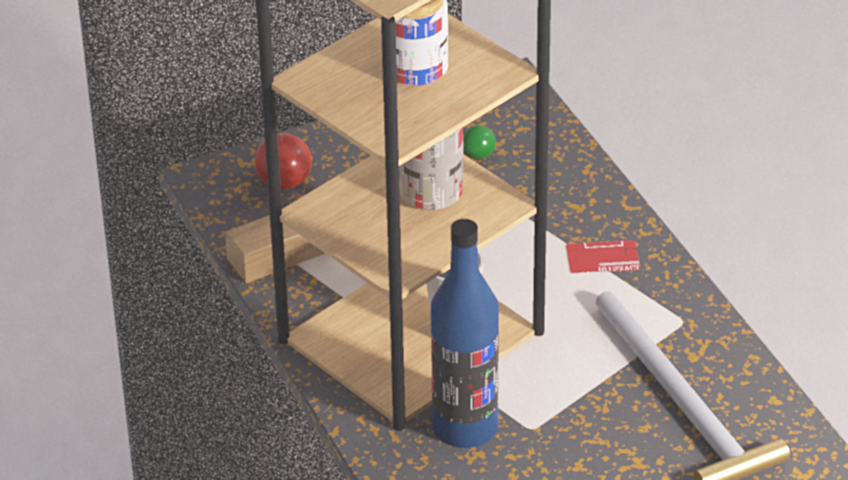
- Taking the hammer at pixel (692, 403) as the closer one, how much farther is the point at (157, 203) in cm?
= 71
- Could you check which is nearer to the camera, the bottle at pixel (464, 347) or the point at (526, 99)?
= bottle at pixel (464, 347)
- how far the bottle at pixel (464, 347) from the point at (378, 200)
Answer in cm.
= 23
